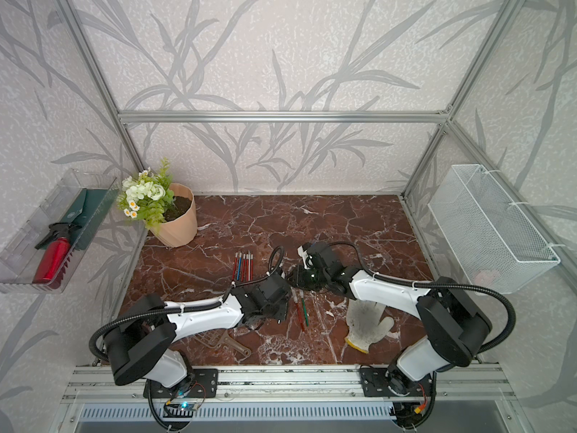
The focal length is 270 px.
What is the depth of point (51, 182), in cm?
69.6
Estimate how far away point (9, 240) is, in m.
0.583
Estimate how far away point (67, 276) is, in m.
0.605
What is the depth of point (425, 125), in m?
1.009
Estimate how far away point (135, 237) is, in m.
1.123
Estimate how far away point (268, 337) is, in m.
0.835
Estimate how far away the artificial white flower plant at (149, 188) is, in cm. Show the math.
Endpoints: (125, 178), (173, 199)
Actual size ≈ 16.6 cm
Size in the image = √((173 - 125)² + (199 - 178)²) = 52 px
Depth = focal length · actual size / size in the image = 270 · 16.6 / 52 = 86.2 cm
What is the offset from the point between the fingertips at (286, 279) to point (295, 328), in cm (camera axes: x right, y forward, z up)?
2.7, -3.0, -14.8
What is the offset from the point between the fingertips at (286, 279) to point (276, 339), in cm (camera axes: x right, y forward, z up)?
-3.3, -4.9, -17.5
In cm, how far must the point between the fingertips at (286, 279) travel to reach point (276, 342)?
19.4
